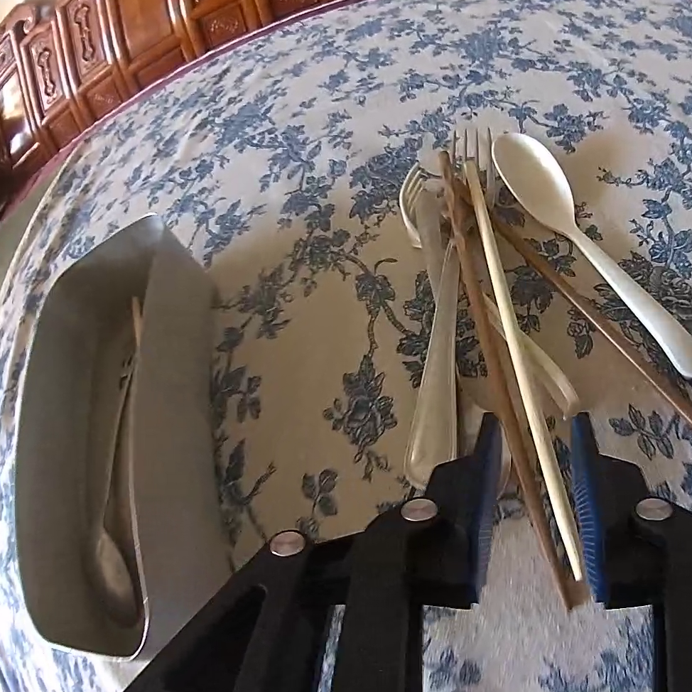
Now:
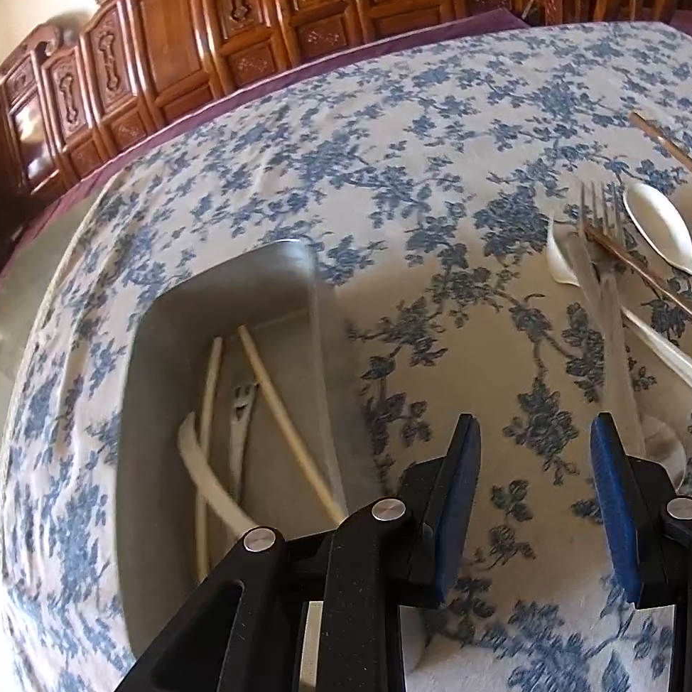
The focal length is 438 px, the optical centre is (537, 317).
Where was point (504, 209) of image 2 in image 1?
[384, 164]
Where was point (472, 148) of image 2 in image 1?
[373, 100]
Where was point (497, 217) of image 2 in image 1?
[373, 174]
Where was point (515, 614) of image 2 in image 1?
hidden
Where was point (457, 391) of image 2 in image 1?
[290, 366]
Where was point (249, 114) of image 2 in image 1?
[195, 78]
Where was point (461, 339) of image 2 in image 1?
[305, 309]
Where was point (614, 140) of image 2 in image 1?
[530, 84]
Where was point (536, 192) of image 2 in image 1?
[422, 145]
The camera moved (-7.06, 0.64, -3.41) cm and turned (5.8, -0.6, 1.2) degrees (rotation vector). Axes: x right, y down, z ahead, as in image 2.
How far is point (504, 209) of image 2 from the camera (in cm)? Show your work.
Same point in image 1: (384, 164)
Lens distortion: too large to triangulate
Depth by eye ≈ 28.8 cm
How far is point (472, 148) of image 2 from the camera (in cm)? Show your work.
Same point in image 1: (373, 100)
Lens distortion: too large to triangulate
Depth by eye ≈ 33.7 cm
